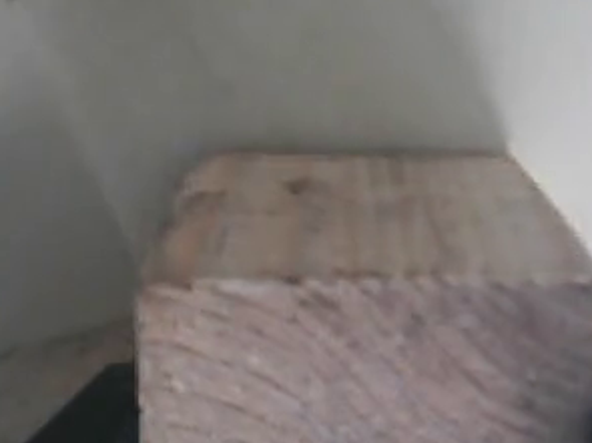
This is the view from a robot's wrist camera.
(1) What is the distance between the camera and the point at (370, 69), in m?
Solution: approximately 0.145 meters
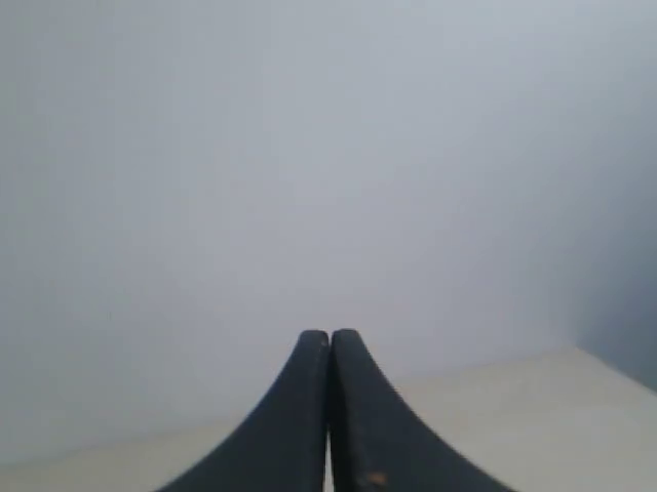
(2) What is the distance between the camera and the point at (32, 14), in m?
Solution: approximately 0.525 meters
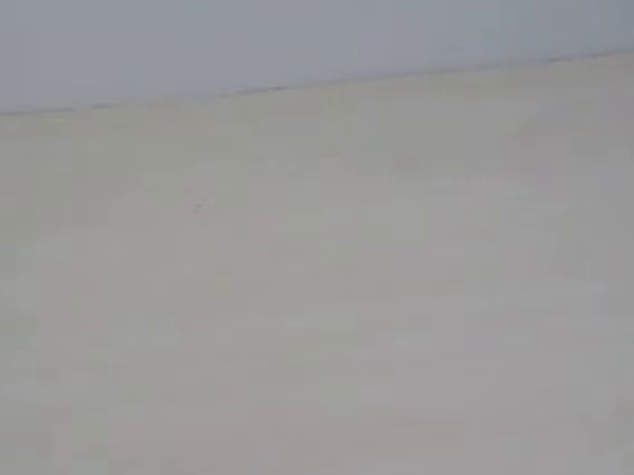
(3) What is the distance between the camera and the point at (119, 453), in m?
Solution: approximately 0.401 meters
